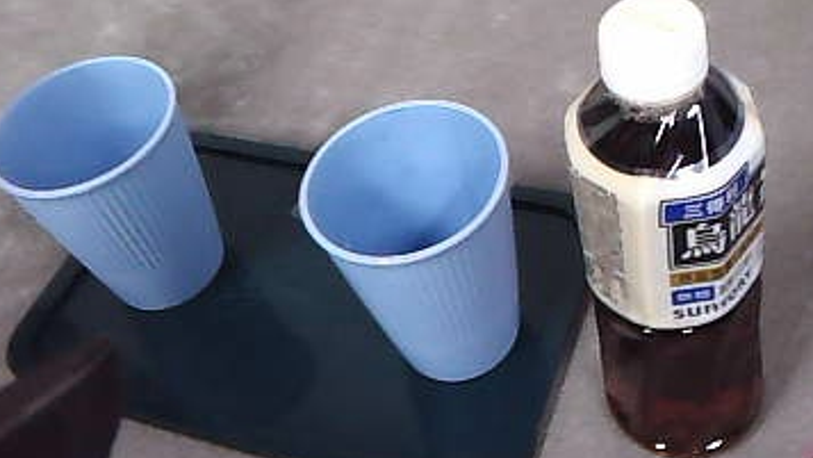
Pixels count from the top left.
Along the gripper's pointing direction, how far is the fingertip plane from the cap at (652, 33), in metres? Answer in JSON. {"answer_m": 0.174}
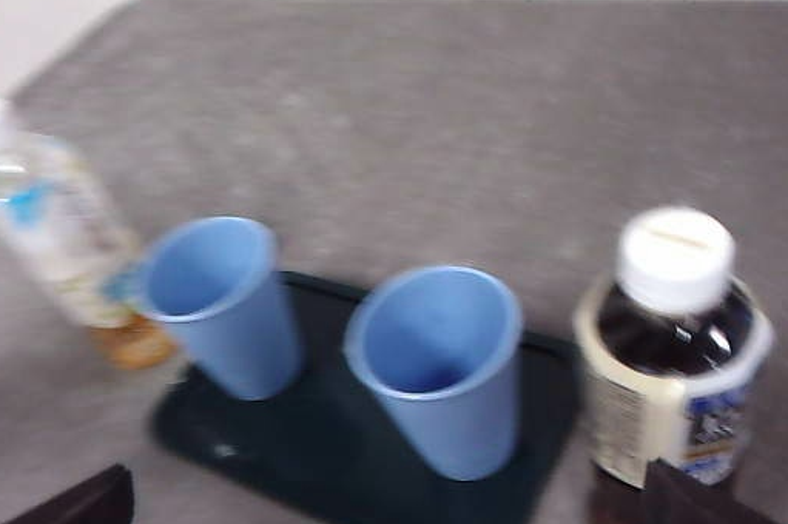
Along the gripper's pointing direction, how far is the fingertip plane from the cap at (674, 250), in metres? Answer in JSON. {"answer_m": 0.102}
